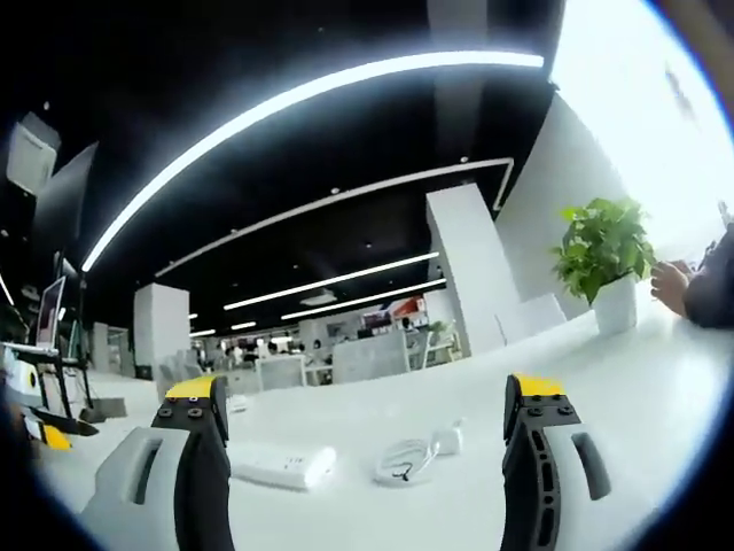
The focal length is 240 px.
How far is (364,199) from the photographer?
2959 millimetres

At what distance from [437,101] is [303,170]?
1.53 m

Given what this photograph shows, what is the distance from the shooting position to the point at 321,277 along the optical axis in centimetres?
455.4

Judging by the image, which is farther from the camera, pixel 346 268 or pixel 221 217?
pixel 346 268

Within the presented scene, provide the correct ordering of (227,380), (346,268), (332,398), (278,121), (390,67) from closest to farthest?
(332,398) → (390,67) → (278,121) → (227,380) → (346,268)

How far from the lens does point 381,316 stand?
4617 millimetres

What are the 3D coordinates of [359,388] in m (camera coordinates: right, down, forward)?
(-0.024, 0.446, 0.875)

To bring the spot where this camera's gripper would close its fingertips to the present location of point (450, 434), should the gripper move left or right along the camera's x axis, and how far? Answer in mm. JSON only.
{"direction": "right", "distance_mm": 88}

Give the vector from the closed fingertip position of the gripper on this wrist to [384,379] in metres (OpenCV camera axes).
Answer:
(0.070, 0.393, 0.839)

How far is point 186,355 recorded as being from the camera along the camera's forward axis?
269.5 cm

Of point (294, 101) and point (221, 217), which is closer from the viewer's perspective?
point (294, 101)

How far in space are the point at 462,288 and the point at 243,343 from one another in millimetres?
4302

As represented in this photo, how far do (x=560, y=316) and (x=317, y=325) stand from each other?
4410 mm

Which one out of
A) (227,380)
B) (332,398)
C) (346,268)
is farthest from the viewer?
(346,268)

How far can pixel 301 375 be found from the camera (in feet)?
6.33

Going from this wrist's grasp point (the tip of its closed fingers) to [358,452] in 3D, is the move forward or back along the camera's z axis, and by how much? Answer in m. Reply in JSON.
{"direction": "forward", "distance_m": 0.158}

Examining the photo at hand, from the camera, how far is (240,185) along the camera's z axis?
7.692 feet

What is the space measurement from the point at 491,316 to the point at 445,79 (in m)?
2.42

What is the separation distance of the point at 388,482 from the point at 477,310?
261.5 centimetres

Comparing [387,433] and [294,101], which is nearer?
[387,433]

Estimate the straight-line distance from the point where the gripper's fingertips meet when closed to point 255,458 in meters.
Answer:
0.25

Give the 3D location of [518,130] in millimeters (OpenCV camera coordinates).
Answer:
(1639, -1539, 1875)

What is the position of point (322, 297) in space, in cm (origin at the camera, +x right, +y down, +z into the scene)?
(-86.3, 47.8, 483.1)

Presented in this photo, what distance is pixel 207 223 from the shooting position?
2.73 meters

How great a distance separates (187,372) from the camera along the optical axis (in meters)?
2.39

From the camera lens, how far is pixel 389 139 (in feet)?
6.97

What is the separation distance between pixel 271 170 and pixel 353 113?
106.0 cm
